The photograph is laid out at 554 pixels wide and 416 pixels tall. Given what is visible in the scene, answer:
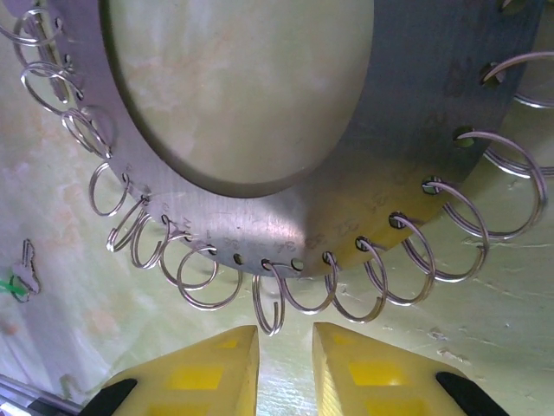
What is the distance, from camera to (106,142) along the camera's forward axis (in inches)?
5.17

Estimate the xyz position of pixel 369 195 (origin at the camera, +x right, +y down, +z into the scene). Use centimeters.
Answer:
(2.2, -0.3, 8.3)

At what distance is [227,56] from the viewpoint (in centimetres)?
9.1

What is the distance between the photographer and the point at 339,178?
86mm

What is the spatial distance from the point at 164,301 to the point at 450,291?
12.1 centimetres

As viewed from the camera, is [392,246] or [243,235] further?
[243,235]

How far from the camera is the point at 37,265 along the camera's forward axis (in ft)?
0.719

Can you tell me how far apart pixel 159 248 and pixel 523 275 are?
12.0 centimetres

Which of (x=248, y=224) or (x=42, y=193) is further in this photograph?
(x=42, y=193)

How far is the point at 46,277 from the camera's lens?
21.9 centimetres

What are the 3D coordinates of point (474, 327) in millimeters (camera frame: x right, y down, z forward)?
(50, 30, 85)

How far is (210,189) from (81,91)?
0.066 metres

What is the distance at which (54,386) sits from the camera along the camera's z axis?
0.313m

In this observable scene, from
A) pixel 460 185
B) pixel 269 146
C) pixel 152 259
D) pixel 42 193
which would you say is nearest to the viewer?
pixel 460 185

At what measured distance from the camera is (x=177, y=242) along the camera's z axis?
0.133m

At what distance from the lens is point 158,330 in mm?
169

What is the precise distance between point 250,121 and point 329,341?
61 millimetres
